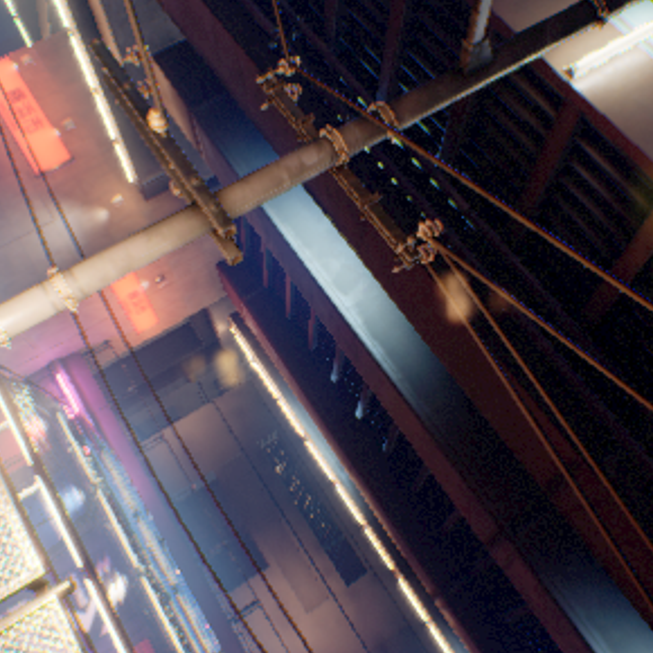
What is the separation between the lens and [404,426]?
1782 centimetres

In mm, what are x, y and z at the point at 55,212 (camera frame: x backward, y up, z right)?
(-28250, 4418, -10607)

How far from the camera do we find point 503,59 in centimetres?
492

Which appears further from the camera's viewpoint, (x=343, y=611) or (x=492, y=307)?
(x=343, y=611)

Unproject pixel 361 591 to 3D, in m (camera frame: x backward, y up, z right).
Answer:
(-45.35, -16.79, 2.21)

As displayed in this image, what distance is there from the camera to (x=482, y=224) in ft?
38.1

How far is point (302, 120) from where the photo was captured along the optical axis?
4934mm

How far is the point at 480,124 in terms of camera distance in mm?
11146

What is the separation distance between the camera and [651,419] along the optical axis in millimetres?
10143

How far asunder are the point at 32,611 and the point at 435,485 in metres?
22.0

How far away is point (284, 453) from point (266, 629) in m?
11.6

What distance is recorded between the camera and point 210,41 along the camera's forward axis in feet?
50.7

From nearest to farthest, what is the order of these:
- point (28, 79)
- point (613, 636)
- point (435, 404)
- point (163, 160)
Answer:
point (163, 160) < point (613, 636) < point (435, 404) < point (28, 79)

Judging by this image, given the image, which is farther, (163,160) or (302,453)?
(302,453)

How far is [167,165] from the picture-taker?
4804 millimetres

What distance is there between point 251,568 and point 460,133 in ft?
138

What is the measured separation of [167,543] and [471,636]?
37.4 ft

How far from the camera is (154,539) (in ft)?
66.0

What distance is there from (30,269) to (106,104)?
7.29 meters

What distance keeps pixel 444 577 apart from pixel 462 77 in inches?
916

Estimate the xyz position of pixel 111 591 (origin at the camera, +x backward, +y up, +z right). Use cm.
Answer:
(-2586, -958, -776)

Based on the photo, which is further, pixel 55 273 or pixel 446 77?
pixel 446 77

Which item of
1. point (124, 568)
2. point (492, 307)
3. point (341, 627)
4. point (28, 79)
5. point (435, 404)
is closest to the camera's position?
point (492, 307)
